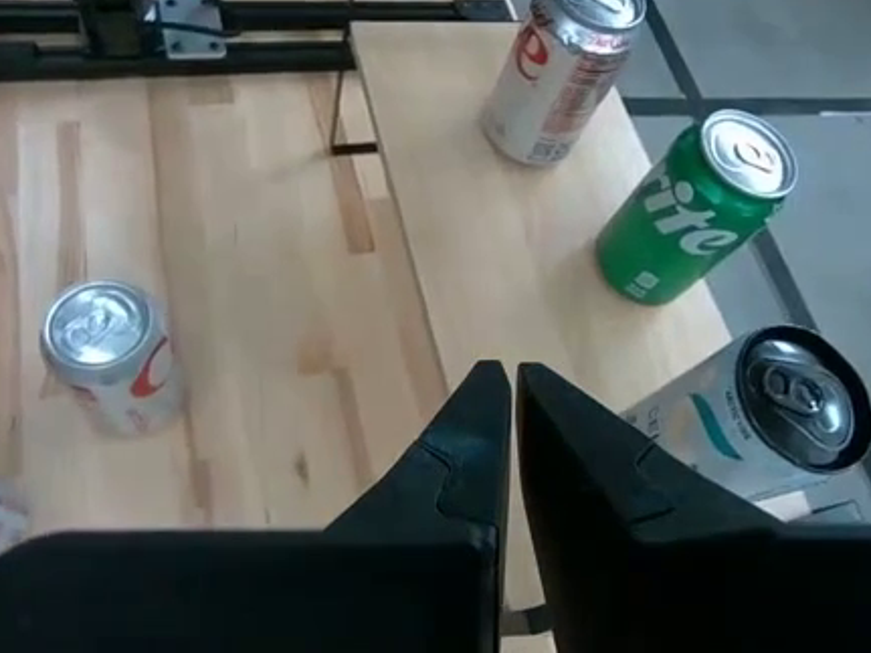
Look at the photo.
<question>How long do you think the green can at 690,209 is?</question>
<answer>About 12.6 cm.</answer>
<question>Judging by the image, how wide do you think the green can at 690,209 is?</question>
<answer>Looks like 6.0 cm.</answer>
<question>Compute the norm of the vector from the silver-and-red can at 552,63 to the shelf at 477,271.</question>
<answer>12.9 cm</answer>
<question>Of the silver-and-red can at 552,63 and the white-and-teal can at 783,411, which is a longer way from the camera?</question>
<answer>The silver-and-red can is further away.</answer>
